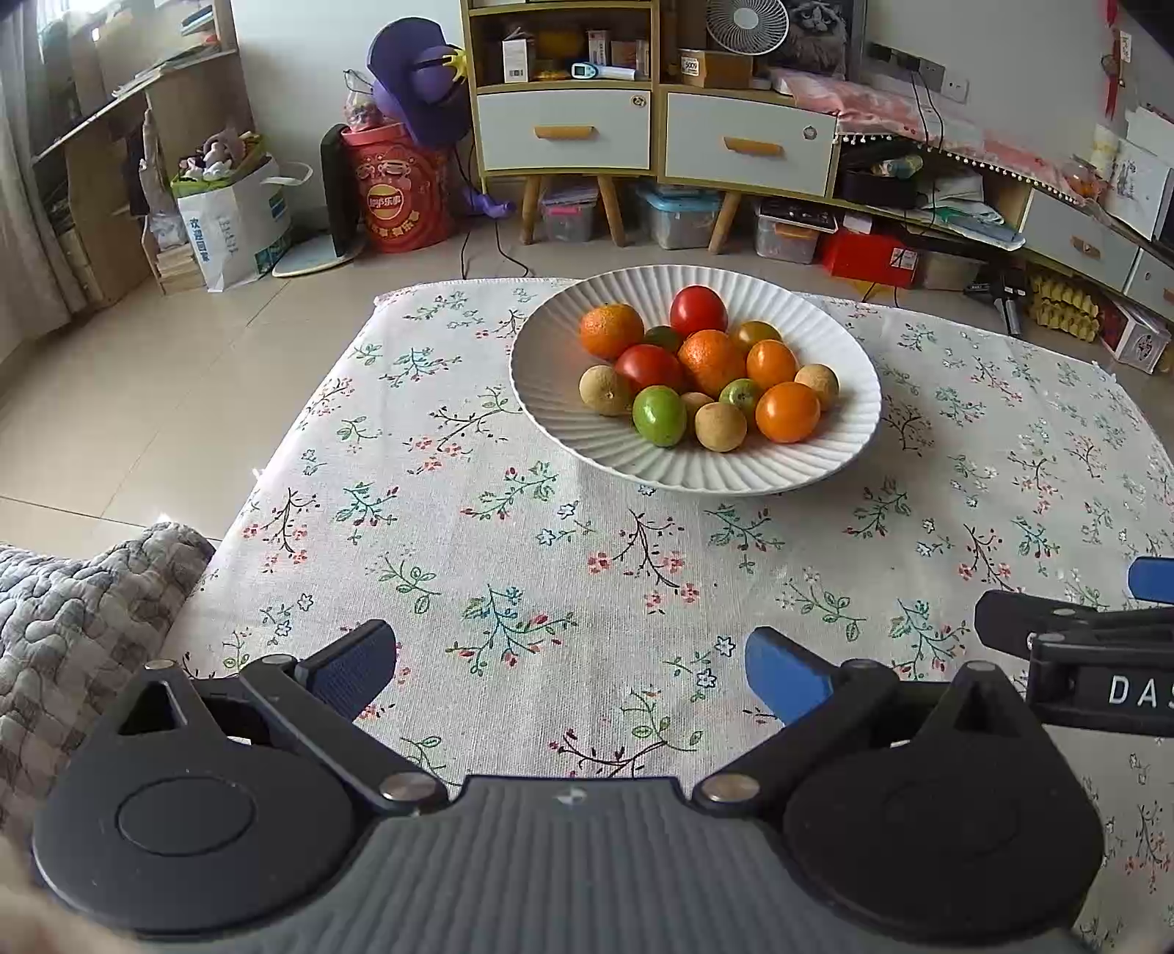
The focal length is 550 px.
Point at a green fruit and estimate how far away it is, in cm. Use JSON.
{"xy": [658, 412], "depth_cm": 26.3}
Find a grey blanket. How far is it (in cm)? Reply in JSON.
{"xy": [116, 607], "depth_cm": 20.6}
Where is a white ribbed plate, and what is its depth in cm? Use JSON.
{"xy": [548, 362], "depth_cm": 30.4}
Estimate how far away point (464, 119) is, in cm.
100.2
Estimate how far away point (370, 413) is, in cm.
33.3
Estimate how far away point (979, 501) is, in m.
0.26
